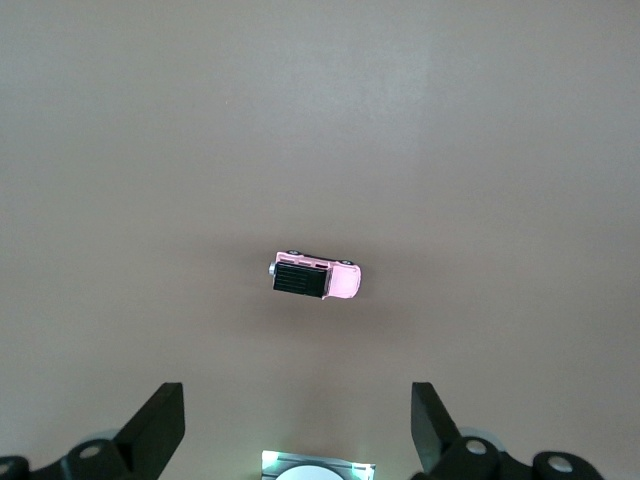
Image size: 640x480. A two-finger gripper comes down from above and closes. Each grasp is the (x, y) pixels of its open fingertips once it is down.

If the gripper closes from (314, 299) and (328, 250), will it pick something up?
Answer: Yes

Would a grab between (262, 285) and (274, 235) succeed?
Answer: No

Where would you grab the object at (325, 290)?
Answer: [[310, 299], [314, 247]]

